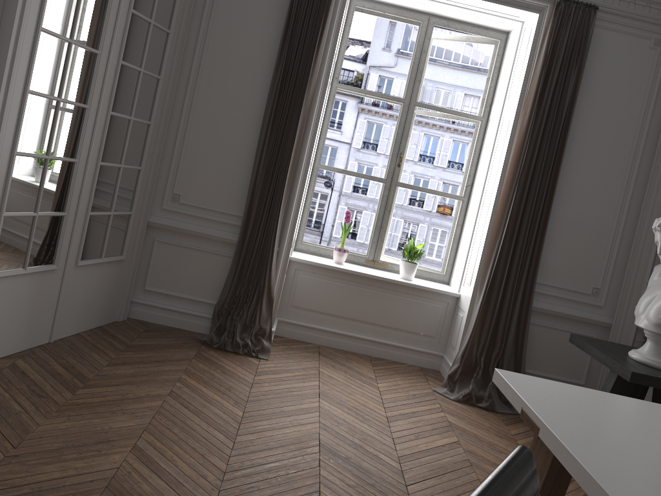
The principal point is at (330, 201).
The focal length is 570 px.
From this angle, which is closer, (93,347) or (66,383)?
(66,383)

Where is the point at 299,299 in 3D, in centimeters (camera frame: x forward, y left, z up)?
(485, 27, -83)

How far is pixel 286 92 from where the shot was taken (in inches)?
171

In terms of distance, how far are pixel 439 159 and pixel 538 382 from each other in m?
5.70

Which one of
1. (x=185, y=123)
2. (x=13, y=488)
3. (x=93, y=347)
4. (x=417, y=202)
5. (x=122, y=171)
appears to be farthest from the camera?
(x=417, y=202)

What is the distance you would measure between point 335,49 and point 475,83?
393 cm

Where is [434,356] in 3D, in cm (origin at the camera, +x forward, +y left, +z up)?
(489, -89, -132)

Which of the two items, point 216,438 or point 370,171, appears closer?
point 216,438

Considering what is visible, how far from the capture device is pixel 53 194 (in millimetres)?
3358

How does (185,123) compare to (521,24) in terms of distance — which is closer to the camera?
(185,123)

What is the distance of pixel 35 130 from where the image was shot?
311cm

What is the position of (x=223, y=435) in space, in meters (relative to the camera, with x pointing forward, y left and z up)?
(2.93, 0.55, -1.20)

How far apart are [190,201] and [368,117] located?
405 centimetres

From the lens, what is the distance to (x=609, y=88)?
447 cm

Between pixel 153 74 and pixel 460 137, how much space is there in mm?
4961

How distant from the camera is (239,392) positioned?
3515mm

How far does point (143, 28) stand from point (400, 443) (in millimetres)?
3090

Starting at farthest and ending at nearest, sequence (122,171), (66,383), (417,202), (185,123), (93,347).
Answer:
1. (417,202)
2. (185,123)
3. (122,171)
4. (93,347)
5. (66,383)

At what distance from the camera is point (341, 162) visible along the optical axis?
7976 millimetres

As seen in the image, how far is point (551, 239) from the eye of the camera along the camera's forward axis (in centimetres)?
452

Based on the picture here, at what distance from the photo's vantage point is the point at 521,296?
444cm

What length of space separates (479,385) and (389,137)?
4.33 meters

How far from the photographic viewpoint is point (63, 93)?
10.7 ft
